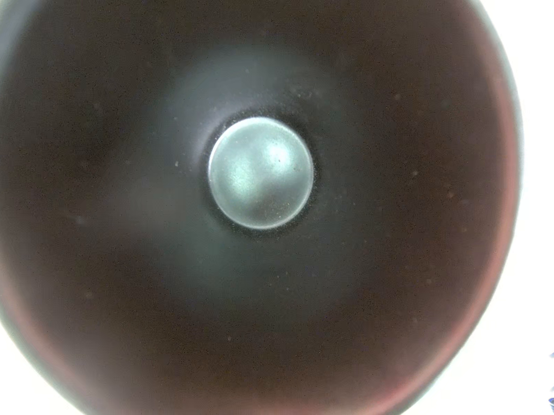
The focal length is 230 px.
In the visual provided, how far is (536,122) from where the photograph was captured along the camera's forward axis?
0.514 feet

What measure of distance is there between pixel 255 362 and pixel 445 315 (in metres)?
0.052

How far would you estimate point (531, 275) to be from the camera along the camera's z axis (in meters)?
0.174

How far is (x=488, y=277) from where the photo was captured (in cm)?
5.6

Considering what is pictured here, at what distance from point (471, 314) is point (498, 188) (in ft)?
0.099

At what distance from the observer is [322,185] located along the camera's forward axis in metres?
0.123

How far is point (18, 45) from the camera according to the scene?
48 mm

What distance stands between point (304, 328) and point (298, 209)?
0.240 ft

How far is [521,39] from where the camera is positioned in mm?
149

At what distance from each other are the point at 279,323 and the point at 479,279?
5.8 centimetres

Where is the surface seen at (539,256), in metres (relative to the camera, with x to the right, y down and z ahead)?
(0.199, 0.034, 0.172)

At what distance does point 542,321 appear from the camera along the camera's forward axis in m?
0.182

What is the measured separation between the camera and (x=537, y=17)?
0.148 meters

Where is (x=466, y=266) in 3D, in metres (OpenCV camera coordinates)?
(0.050, 0.014, 0.060)
